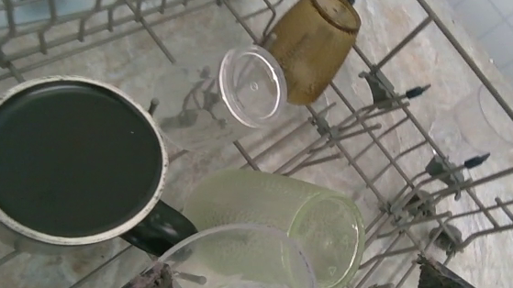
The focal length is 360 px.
which way does the black mug seen at (77, 160) need to move to get to the amber tumbler seen at (311, 46)? left or right? -> Right.
In the wrist camera image, does the black mug seen at (77, 160) need to be moved right or left to be at the pale green cup seen at (293, 221)? -> Right.
Based on this camera view, which vertical direction (down or up) decreases the gripper's distance from the amber tumbler seen at (311, 46)? -> Up.
Is the pale green cup seen at (293, 221) down or up from the black mug seen at (77, 160), going by the image? -> Down.
When the amber tumbler seen at (311, 46) is moved over to the pale green cup seen at (293, 221), does it end up farther from the camera or closer to it? -> Closer.
gripper goes 4 inches forward, fingertips past the black mug seen at (77, 160)? -> Yes.
